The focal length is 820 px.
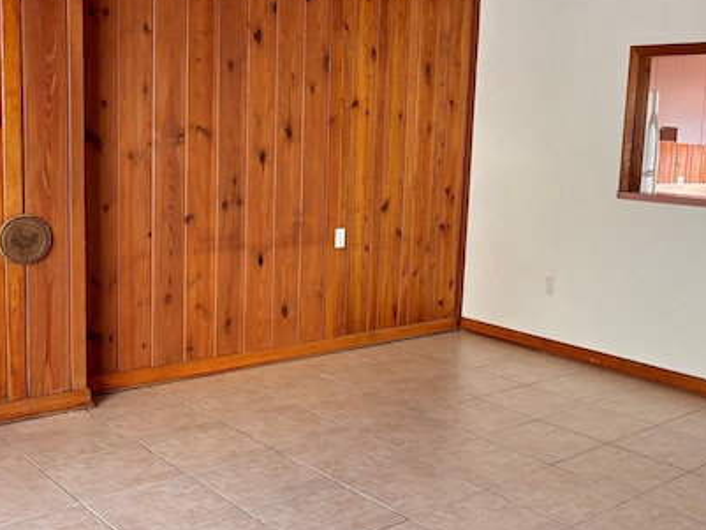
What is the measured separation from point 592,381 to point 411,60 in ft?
7.14

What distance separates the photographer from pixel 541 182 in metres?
4.94

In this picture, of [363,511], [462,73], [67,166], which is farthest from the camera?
[462,73]

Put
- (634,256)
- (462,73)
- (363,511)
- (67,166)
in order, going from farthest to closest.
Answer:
(462,73), (634,256), (67,166), (363,511)

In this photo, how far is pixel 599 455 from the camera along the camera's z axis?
3350mm

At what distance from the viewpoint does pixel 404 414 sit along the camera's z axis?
379 cm

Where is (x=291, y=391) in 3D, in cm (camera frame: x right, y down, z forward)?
(-30, 62, 412)

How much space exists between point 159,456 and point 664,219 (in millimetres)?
2801

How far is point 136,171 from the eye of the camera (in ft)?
13.1

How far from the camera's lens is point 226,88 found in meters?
4.21

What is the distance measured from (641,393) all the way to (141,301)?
8.45ft

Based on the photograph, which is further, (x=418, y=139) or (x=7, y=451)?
(x=418, y=139)

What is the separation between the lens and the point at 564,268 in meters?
4.84

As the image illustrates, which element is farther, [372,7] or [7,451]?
[372,7]

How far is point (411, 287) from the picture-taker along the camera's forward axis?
17.2 ft

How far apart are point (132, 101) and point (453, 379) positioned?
2118mm

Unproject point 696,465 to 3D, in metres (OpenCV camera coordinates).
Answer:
(1.40, 0.82, 3.25)

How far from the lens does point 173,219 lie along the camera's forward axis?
4.15 meters

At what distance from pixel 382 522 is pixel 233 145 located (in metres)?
2.25

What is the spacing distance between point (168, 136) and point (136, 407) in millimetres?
1288

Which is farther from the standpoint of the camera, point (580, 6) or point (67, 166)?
point (580, 6)

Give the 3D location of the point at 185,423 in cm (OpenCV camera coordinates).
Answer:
(-71, 68, 364)

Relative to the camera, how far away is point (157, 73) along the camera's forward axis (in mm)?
3991
